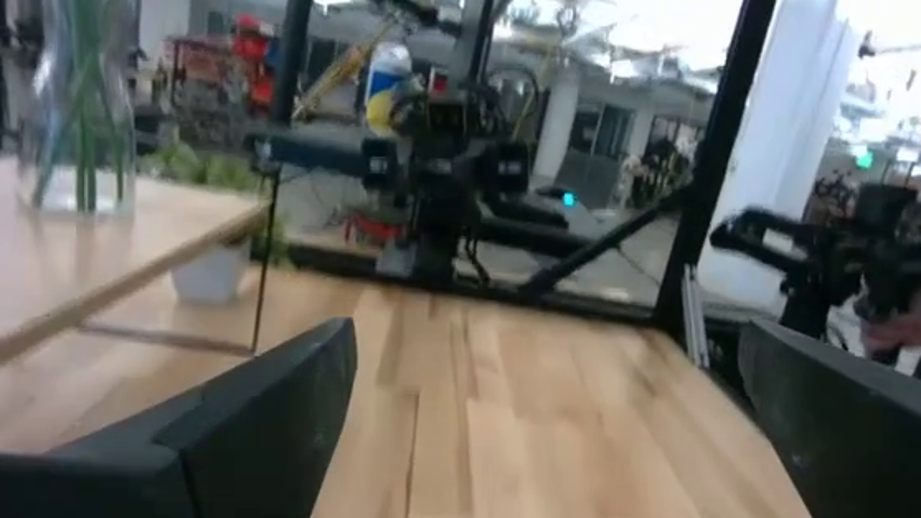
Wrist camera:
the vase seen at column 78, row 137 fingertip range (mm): 350
